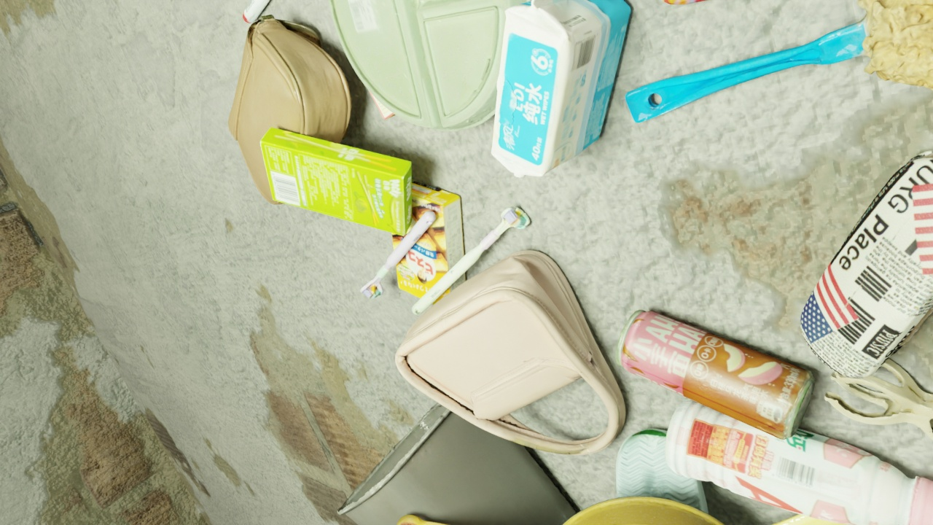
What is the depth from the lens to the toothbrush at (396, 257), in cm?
75.4
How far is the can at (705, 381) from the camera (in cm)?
55.3
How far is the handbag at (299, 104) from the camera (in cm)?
75.7
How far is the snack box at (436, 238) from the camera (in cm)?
75.1
